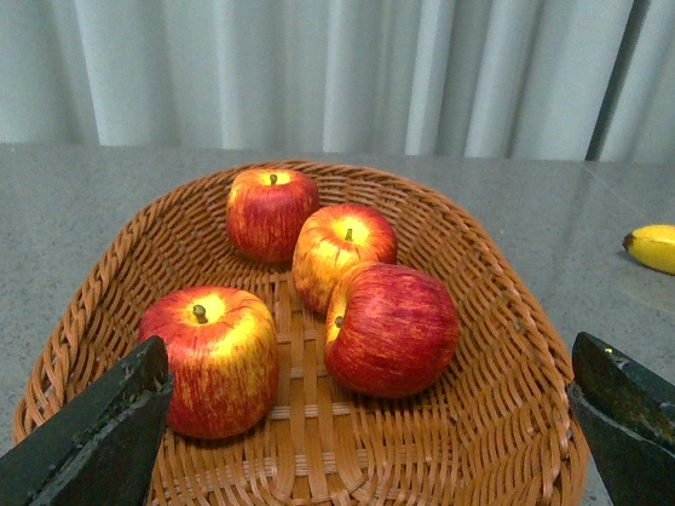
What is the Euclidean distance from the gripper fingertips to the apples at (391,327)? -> 13.2 centimetres
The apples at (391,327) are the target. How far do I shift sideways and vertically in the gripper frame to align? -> right: 2.6 centimetres, then down: 8.1 centimetres
